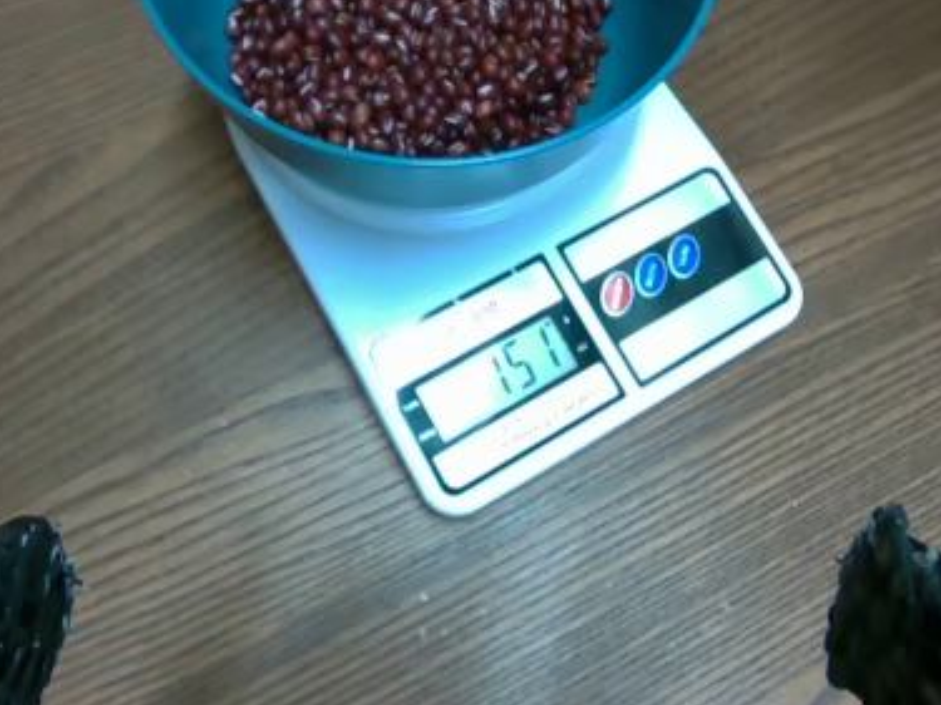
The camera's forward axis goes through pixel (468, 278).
Could you estimate the x, y, z coordinates of the display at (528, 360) relative to the camera? I'd like them in centimeters, and the axes are x right, y down, z forward.
Answer:
(2.0, 2.6, 26.9)
